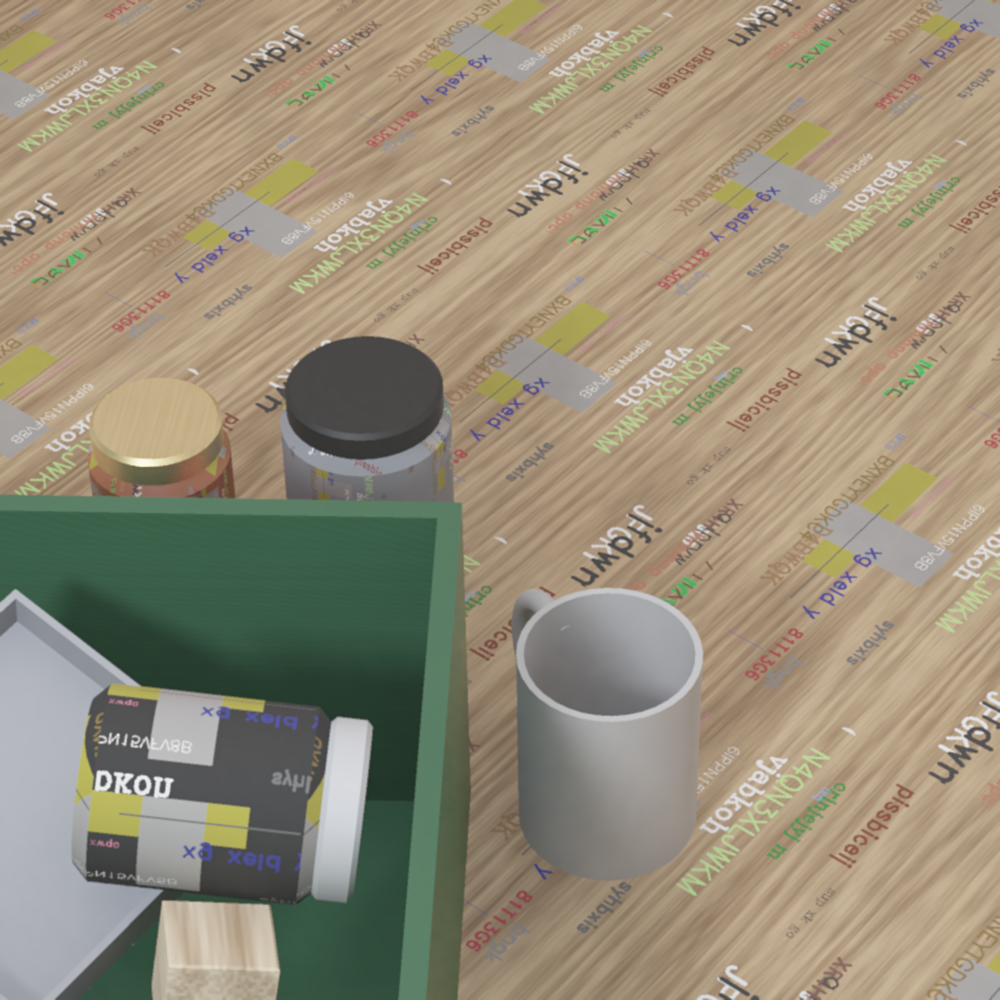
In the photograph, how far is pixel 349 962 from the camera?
130.2 centimetres

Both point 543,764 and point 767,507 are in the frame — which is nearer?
point 543,764

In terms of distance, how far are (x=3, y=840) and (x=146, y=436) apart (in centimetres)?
22.2

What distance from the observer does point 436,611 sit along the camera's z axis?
1213 millimetres

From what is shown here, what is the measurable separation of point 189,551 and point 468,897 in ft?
0.631

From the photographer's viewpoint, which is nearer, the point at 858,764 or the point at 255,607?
the point at 255,607

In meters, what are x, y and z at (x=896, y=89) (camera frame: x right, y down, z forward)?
(0.217, -0.225, 1.745)

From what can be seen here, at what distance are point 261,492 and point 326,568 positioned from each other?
0.812ft

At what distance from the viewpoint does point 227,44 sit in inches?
70.31

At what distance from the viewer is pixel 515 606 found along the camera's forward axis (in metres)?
1.358

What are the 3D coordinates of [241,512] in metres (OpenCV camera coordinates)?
(-0.102, 0.005, 1.255)

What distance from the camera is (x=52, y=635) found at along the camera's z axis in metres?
1.234

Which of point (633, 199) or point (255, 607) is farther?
point (633, 199)

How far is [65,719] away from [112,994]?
5.25 inches

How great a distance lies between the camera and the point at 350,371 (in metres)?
1.392

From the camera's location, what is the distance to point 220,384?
1572 mm

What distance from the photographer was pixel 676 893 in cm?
133.0
